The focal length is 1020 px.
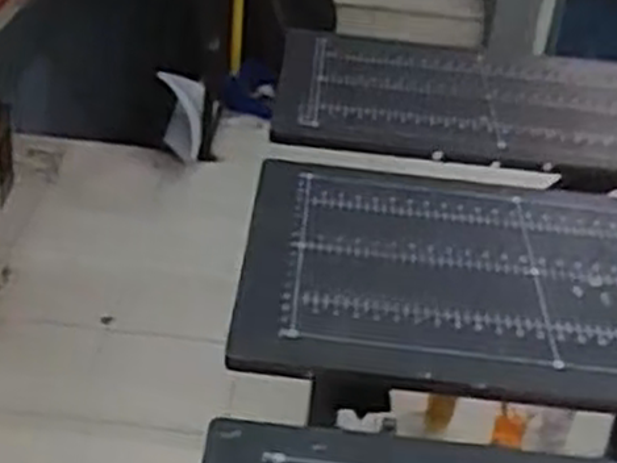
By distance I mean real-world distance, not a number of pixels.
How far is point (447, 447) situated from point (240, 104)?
83.22 inches

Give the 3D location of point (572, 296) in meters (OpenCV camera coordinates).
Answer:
(0.269, 0.066, 1.034)

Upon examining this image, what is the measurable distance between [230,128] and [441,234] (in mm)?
1884

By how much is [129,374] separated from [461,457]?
1.255 m

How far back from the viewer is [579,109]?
1.419 meters

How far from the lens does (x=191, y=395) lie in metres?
1.902

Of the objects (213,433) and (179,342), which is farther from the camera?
(179,342)

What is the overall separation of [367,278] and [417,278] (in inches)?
2.02

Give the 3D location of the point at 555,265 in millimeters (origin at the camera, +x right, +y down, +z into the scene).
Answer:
(262, 36, 1075)

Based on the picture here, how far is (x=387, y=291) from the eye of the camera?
995mm

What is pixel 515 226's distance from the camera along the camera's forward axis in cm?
114.2

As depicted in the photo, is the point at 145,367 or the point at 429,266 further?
the point at 145,367

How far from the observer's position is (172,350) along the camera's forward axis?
202.7 centimetres

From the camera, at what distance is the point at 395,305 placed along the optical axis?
97.6 cm

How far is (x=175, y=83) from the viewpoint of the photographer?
9.096 ft

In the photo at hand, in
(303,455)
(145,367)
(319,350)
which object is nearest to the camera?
(303,455)

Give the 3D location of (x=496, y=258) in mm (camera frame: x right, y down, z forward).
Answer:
(200, 29, 1079)

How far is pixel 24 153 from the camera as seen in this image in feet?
8.666

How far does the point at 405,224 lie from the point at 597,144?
34.8 cm

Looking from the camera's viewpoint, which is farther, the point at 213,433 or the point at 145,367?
the point at 145,367

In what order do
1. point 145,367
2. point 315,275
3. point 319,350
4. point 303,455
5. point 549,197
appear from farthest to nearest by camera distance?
point 145,367 > point 549,197 > point 315,275 > point 319,350 > point 303,455

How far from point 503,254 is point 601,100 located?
0.498 metres

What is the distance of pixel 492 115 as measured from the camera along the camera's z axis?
4.691 feet
